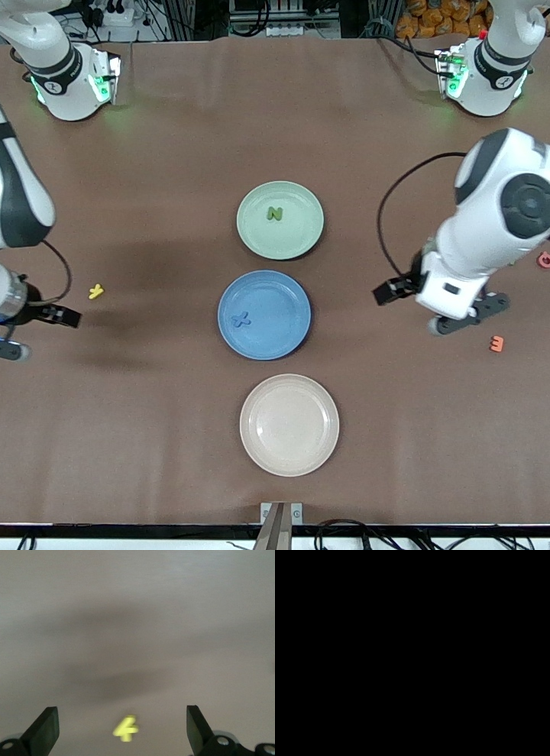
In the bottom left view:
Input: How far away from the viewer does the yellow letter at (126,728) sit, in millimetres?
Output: That's 290 millimetres.
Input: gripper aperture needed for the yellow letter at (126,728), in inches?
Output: Looks like 0.9 inches.
